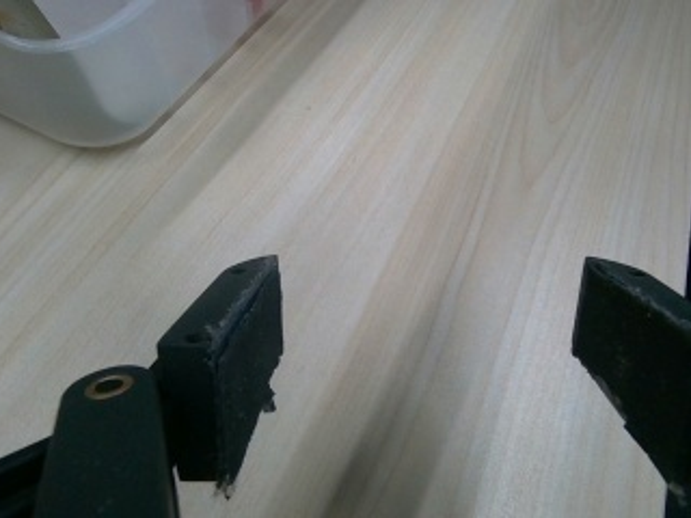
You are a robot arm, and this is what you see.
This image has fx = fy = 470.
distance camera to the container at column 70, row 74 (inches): 5.3
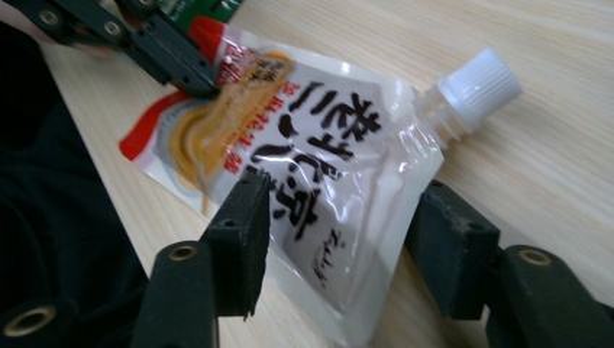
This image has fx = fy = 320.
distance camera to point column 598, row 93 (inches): 4.1
